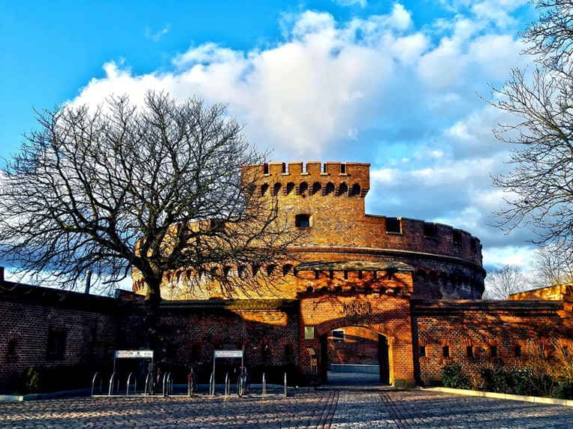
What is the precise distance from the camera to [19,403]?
476 inches

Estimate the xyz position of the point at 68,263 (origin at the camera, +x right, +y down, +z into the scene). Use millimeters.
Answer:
(-6678, 1510, 14518)

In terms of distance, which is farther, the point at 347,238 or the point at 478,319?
the point at 347,238

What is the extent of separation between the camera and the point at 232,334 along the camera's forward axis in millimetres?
17652

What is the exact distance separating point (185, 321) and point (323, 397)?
665cm

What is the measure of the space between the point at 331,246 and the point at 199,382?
11181 millimetres

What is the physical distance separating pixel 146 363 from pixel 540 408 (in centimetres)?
1151

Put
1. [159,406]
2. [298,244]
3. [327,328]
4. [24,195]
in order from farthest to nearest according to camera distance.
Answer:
[298,244] → [327,328] → [24,195] → [159,406]

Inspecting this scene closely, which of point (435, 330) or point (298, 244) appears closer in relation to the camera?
point (435, 330)

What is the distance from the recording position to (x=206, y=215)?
15786 mm

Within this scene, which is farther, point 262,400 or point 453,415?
point 262,400

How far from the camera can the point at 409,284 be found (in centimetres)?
1712

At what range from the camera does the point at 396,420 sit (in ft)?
31.9

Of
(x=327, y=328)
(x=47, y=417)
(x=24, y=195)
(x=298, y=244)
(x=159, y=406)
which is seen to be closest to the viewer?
(x=47, y=417)

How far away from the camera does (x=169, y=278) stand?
2757cm

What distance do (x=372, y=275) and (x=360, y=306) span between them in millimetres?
1189

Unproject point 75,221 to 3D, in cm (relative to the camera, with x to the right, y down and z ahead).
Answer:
(-649, 22, 1456)

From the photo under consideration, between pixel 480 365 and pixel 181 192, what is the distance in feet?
39.3

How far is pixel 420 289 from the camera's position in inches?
1080

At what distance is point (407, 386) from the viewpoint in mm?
16387

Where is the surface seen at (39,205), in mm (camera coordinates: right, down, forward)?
(-7426, -281, 14221)

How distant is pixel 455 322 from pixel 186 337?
9.87 m

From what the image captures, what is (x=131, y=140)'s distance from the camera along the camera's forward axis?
1580 cm
